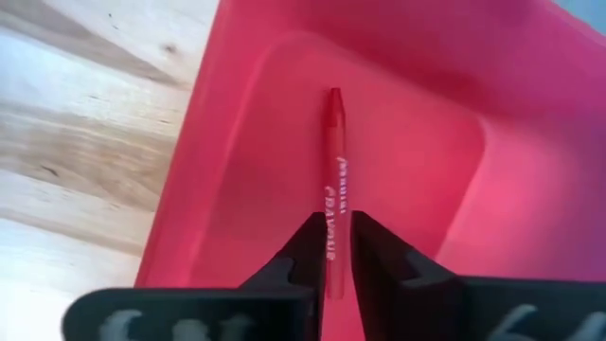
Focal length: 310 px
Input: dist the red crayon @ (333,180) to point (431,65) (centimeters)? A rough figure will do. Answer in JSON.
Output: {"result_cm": 6}
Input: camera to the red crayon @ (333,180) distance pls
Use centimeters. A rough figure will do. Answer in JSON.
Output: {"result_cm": 12}
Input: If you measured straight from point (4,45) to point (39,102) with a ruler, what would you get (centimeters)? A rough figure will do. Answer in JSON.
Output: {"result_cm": 2}
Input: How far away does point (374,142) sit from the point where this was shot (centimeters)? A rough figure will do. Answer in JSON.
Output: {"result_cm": 13}
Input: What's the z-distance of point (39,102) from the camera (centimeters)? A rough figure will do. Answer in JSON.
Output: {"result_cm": 11}
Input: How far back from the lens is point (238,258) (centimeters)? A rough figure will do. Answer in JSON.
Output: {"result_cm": 13}
